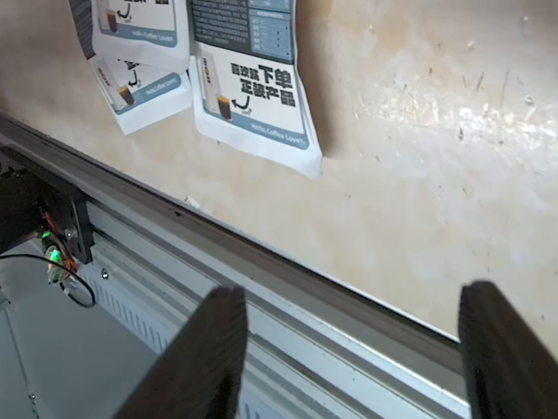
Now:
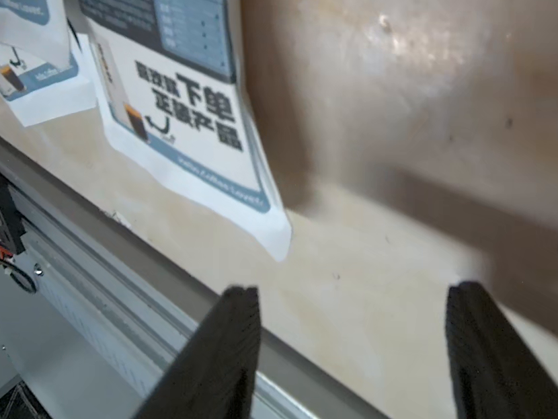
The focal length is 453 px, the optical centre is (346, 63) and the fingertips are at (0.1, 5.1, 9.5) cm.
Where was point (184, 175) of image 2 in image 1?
[253, 137]
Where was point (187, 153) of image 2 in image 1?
[258, 118]
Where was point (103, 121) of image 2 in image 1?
[195, 115]
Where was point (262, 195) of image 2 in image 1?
[305, 137]
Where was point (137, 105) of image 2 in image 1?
[227, 93]
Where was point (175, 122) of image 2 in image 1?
[253, 98]
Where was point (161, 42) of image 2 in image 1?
[251, 48]
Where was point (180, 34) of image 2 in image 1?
[263, 41]
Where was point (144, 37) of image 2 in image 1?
[240, 47]
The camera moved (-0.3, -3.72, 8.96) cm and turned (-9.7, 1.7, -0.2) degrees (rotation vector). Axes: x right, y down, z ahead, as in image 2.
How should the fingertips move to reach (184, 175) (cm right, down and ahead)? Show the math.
In image 1: (253, 137)
Lens distortion: small
Without the rotation = (253, 137) rotated by (9.7, -1.7, 0.2) degrees = (240, 60)
Disparity in y = 60 - 175 = -115 px
Pixels from centre = 60 - 63 = -3 px
Depth = (focal length * move down - pixels from centre * move ahead) / disparity = (453 * (-3.72) - (-3) * 8.96) / (-115) = (-1685.16 - (-26.88)) / (-115) = -1658.28 / (-115) = 14.4 cm
Right of the camera: about -5.2 cm
Down from the camera: about 3.3 cm
From the fingertips = (right, down, depth) - fingertips = (-5.2, 3.3, 14.4) - (0.1, 5.1, 9.5) = (-5.3, -1.8, 4.9) cm
Would closing now pinch that exact spot? no
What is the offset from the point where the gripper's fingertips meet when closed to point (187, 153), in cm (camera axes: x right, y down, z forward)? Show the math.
In image 1: (258, 118)
Lens distortion: small
Without the rotation = (258, 118) rotated by (9.7, -1.7, 0.2) degrees = (244, 41)
Disparity in y = 41 - 153 = -112 px
Pixels from centre = 41 - 63 = -22 px
Depth = (focal length * move down - pixels from centre * move ahead) / disparity = (453 * (-3.72) - (-22) * 8.96) / (-112) = (-1685.16 - (-197.12)) / (-112) = -1488.04 / (-112) = 13.3 cm
Right of the camera = (x - centre x) * depth / focal length = (187 - 346) * 13.3 / 453 = -4.7 cm
Down from the camera = (y - centre y) * depth / focal length = (153 - 63) * 13.3 / 453 = 2.6 cm
From the fingertips = (right, down, depth) - fingertips = (-4.7, 2.6, 13.3) - (0.1, 5.1, 9.5) = (-4.8, -2.5, 3.8) cm
Would closing now pinch that exact spot? no
